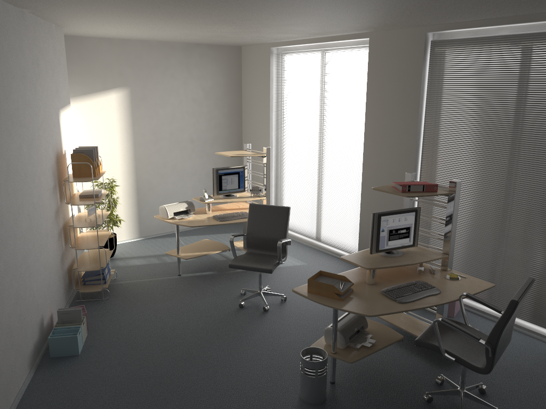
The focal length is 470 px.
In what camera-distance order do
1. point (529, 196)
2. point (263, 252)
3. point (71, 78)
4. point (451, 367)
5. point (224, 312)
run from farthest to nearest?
point (71, 78)
point (263, 252)
point (224, 312)
point (529, 196)
point (451, 367)

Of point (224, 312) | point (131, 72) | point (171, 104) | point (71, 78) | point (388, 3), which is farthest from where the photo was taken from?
point (171, 104)

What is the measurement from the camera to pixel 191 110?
755 centimetres

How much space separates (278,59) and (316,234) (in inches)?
110

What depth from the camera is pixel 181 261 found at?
6531 millimetres

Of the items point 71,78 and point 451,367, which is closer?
point 451,367

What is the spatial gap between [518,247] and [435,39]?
2349mm

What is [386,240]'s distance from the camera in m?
4.16

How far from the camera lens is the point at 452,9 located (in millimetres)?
3970

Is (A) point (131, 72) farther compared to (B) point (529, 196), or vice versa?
(A) point (131, 72)

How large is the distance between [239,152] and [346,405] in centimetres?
379

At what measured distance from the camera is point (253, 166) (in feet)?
26.6

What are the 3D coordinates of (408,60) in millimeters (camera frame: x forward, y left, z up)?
(5316, -1526, 1616)

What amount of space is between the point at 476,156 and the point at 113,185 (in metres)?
4.63

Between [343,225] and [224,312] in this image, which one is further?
[343,225]

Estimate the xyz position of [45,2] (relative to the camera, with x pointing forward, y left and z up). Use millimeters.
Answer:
(3730, 1798, 1596)

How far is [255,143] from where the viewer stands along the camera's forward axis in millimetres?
7951

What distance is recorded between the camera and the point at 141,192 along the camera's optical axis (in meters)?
7.31

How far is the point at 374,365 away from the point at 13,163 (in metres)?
3.44

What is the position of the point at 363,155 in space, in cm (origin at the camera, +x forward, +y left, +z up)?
(606, -116, 63)

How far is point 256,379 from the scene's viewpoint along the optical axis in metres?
3.92

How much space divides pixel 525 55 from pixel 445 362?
2.90 meters

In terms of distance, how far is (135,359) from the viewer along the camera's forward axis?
419 cm
